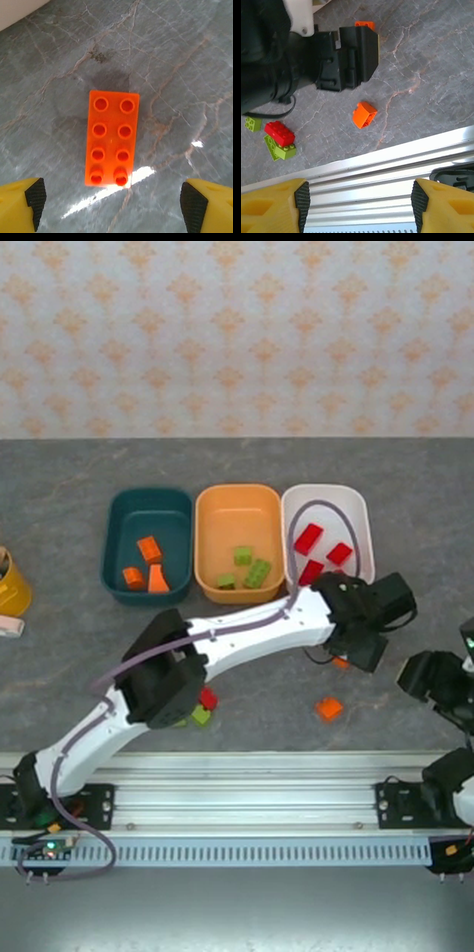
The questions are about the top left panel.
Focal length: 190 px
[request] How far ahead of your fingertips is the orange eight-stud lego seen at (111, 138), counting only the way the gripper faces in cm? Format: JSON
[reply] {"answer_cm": 4}
